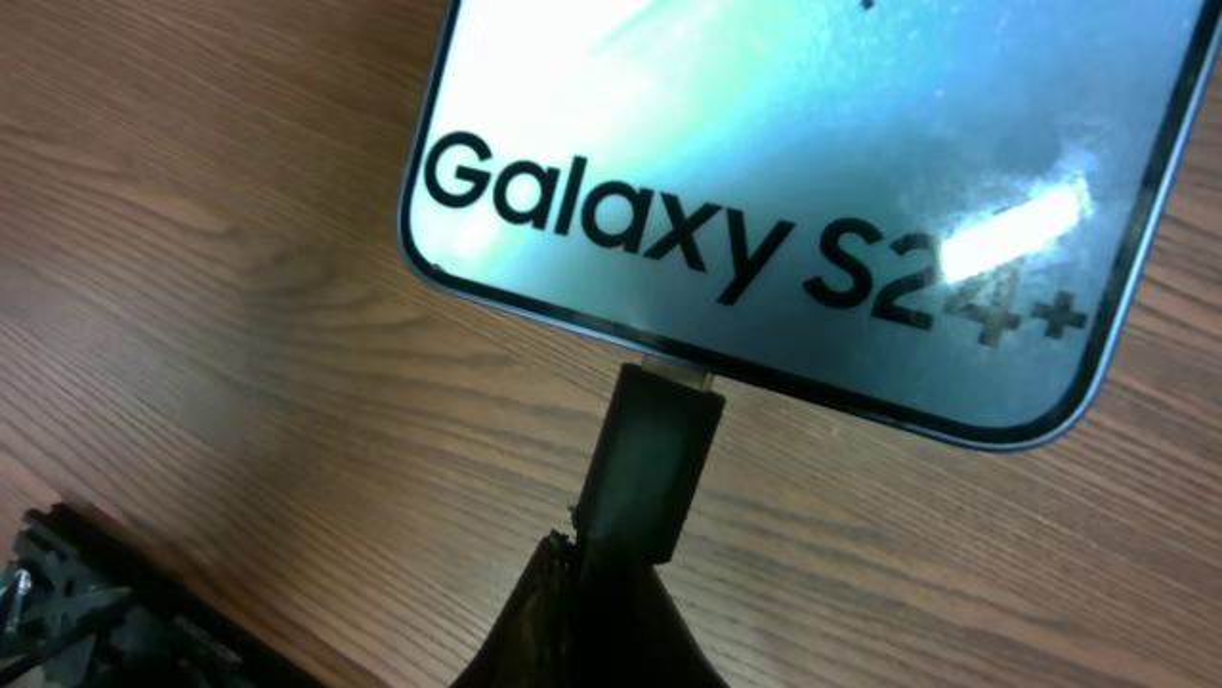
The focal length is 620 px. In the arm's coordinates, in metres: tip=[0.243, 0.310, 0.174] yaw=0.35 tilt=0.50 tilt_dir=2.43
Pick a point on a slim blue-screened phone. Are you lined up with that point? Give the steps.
Slim blue-screened phone: pixel (821, 193)
Going straight down, the gripper lands at: (714, 424)
Offset right in the picture ≈ 0.030 m
Offset up in the picture ≈ 0.049 m
Picture right, in the arm's axes = (cos(yaw), sin(yaw)) = (cos(0.35), sin(0.35)) = (0.939, 0.343)
Picture up, in the arm's axes = (-sin(yaw), cos(yaw)) = (-0.343, 0.939)
Move = offset right * picture right + offset up * picture up = 0.030 * (0.939, 0.343) + 0.049 * (-0.343, 0.939) = (0.011, 0.056) m
New position = tip + move = (0.243, 0.310) + (0.011, 0.056) = (0.254, 0.366) m
Distance to move = sqrt(0.011^2 + 0.056^2) = 0.057 m
Lined up (within 0.02 m)? 0.057 >= 0.02, so no
